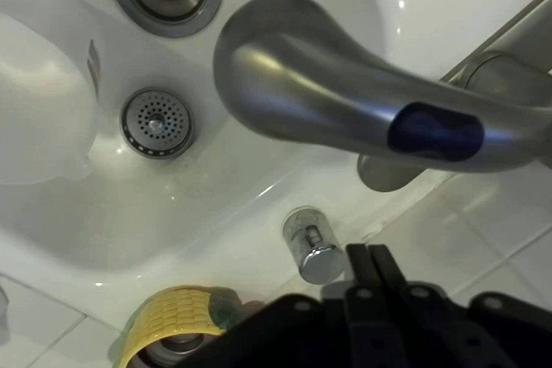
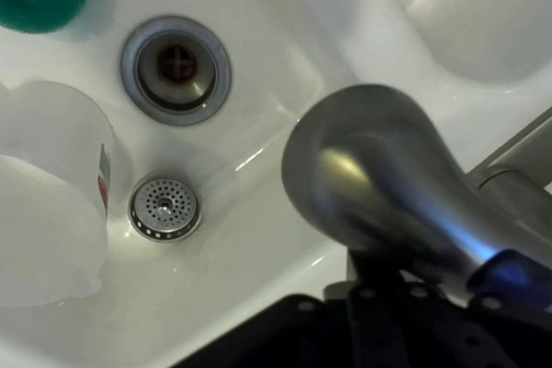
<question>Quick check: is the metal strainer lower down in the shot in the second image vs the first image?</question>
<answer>Yes.</answer>
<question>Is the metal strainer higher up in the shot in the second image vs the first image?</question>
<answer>No.</answer>
